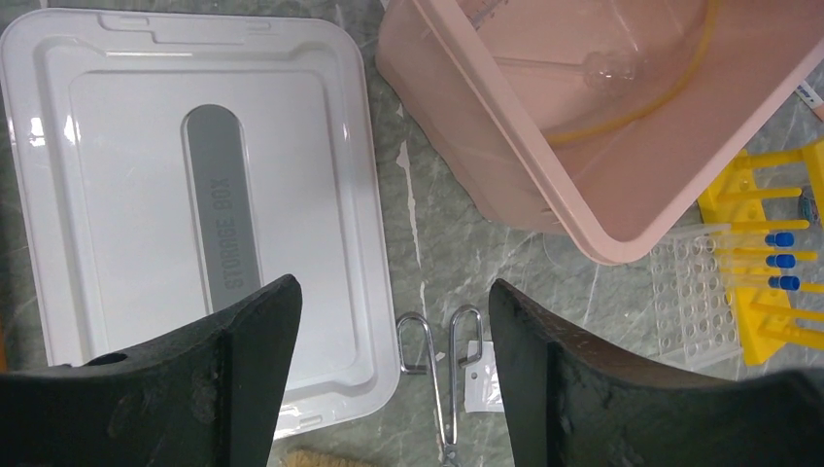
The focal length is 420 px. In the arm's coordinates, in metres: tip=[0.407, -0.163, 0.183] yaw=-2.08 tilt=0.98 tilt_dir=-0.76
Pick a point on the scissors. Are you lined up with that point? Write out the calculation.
Scissors: pixel (447, 430)
Where the gripper would land if lowered vertically: (326, 269)
Gap right in the image ≈ 0.105 m
Gap up in the image ≈ -0.135 m
Image right, in the arm's axes = (cos(yaw), sin(yaw)) = (cos(-2.08), sin(-2.08)) = (-0.487, -0.873)
Image up, in the arm's axes = (-sin(yaw), cos(yaw)) = (0.873, -0.487)
Move = gap right × image right + gap up × image up = 0.105 × (-0.487, -0.873) + (-0.135) × (0.873, -0.487) = (-0.169, -0.026) m
New position = tip + move = (0.407, -0.163) + (-0.169, -0.026) = (0.238, -0.189) m
Distance to move = √((-0.169)² + (-0.026)²) = 0.171 m
Lined up (within 0.02 m)? 0.171 ≥ 0.02, so no
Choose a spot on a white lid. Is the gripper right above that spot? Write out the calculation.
White lid: pixel (189, 133)
Where the gripper would land if lowered vertically: (326, 269)
Gap right in the image ≈ -0.090 m
Gap up in the image ≈ 0.087 m
Image right, in the arm's axes = (cos(yaw), sin(yaw)) = (cos(-2.08), sin(-2.08)) = (-0.487, -0.873)
Image up, in the arm's axes = (-sin(yaw), cos(yaw)) = (0.873, -0.487)
Move = gap right × image right + gap up × image up = -0.090 × (-0.487, -0.873) + 0.087 × (0.873, -0.487) = (0.120, 0.036) m
New position = tip + move = (0.407, -0.163) + (0.120, 0.036) = (0.527, -0.127) m
Distance to move = √(0.120² + 0.036²) = 0.125 m
Lined up (within 0.02 m)? 0.125 ≥ 0.02, so no
